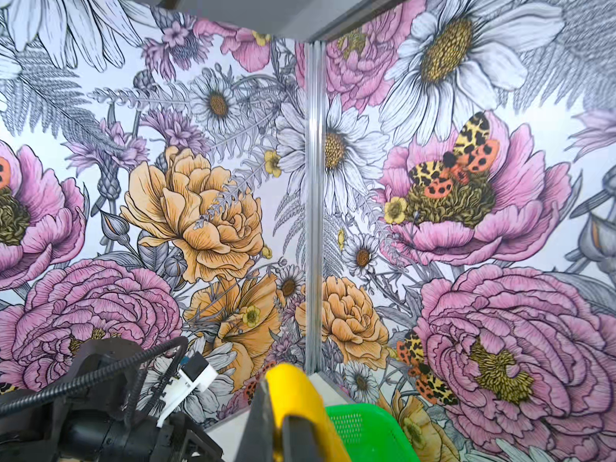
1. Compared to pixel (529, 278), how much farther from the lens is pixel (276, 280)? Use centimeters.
by 32.6 centimeters
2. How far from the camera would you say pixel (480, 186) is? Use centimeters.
Close to 49.9 centimeters.
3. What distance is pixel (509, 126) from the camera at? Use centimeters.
Around 46.2 centimeters.
